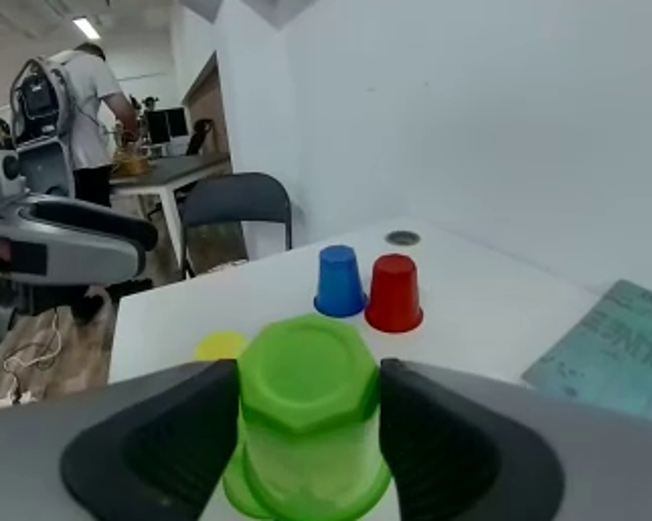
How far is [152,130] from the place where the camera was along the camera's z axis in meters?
3.660

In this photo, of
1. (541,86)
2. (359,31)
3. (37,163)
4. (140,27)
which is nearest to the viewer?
(541,86)

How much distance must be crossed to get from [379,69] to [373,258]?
1.403ft

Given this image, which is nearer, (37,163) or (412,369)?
(412,369)

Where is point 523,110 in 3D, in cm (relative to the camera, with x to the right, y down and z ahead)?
(29.5, -21.0, 37.5)

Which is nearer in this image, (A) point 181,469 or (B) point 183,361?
(A) point 181,469

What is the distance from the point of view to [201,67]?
2056mm

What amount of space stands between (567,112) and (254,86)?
3.500 feet

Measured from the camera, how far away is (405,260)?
360 millimetres

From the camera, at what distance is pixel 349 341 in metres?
0.106

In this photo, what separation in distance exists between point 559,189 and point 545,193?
2.3cm

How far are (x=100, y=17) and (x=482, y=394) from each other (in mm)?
5712

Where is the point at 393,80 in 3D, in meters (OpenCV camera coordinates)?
(0.151, -0.381, 0.580)

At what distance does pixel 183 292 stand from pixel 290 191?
88.4 cm

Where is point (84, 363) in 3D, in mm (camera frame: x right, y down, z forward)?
(-1298, 608, 1391)

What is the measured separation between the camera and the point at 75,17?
2.699 m

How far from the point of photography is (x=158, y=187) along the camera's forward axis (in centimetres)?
141.2

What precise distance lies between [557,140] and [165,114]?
4.609m

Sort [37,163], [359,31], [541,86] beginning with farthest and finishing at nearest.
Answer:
1. [37,163]
2. [359,31]
3. [541,86]

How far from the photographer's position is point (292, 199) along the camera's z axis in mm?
1294

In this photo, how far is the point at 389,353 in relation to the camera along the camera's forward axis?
33.8 centimetres

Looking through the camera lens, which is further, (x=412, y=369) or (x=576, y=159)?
(x=576, y=159)

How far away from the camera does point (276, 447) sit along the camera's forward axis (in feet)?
0.319
